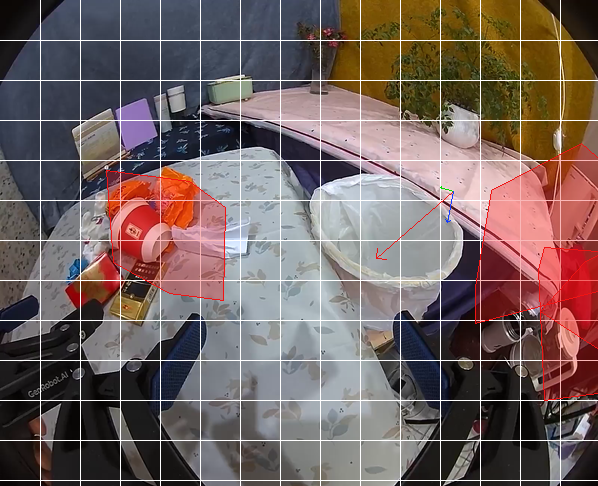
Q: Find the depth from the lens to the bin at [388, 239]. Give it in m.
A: approximately 0.485 metres
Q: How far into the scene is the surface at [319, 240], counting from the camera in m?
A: approximately 0.302 metres
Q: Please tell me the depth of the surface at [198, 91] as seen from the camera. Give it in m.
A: approximately 0.841 metres
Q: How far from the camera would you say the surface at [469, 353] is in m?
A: approximately 0.435 metres
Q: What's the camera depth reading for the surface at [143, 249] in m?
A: approximately 0.251 metres
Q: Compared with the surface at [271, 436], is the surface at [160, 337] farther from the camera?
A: yes
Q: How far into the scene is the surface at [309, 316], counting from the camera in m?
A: approximately 0.236 metres
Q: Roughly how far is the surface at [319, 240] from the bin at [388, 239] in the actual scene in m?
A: approximately 0.249 metres
